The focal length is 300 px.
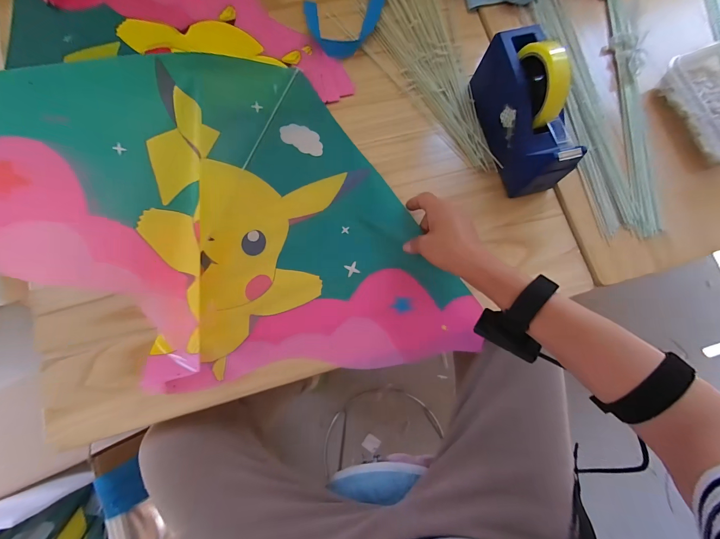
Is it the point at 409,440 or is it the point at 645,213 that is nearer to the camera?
the point at 645,213

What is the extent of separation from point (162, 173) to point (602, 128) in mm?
643

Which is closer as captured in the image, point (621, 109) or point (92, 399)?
point (92, 399)

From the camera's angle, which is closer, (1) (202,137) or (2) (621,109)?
(1) (202,137)

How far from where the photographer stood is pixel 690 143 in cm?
46.3

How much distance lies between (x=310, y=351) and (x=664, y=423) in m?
0.35

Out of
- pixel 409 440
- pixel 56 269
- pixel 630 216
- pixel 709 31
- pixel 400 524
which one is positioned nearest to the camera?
pixel 56 269

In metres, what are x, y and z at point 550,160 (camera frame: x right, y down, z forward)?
(0.237, -0.135, 0.377)

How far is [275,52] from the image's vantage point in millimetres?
498

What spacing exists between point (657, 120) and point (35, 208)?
85.4 centimetres

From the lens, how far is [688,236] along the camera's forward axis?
43.7 cm

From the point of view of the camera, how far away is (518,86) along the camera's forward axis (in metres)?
0.39

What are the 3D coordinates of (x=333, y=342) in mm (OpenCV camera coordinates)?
(-37, 102, 423)

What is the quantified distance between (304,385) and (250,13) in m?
0.78

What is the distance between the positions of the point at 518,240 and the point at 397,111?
0.28m

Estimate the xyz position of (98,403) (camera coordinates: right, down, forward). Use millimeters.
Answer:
(-346, 178, 402)

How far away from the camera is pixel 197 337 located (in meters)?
0.38

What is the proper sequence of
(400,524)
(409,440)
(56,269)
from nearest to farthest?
(56,269) → (400,524) → (409,440)

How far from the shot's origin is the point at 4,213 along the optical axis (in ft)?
1.01

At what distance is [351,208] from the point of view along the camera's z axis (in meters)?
0.45

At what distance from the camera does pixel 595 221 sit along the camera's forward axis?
0.45 metres

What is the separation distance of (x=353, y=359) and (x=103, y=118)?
42.1 centimetres

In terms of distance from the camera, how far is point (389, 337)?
0.43m
